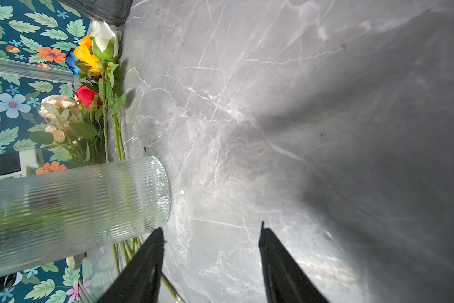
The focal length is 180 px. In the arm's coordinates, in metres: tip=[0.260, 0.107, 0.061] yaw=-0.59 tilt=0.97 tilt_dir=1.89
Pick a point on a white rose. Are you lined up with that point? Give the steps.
White rose: pixel (103, 33)
Spot straight below the gripper: (263, 213)
Error right in the picture ≈ -0.265 m
Error up in the picture ≈ 0.218 m
Picture right, in the arm's axes = (cos(yaw), sin(yaw)) = (cos(-0.59), sin(-0.59)) = (0.831, -0.556)
Picture up, in the arm's axes = (-sin(yaw), cos(yaw)) = (0.556, 0.831)
Move = error right × picture right + error up × picture up = -0.265 × (0.831, -0.556) + 0.218 × (0.556, 0.831) = (-0.099, 0.328) m
New position = tip + move = (0.260, 0.107) + (-0.099, 0.328) = (0.161, 0.435) m
Length of the move = √((-0.099)² + 0.328²) = 0.343 m
Lined up (within 0.02 m)? 0.343 ≥ 0.02, so no
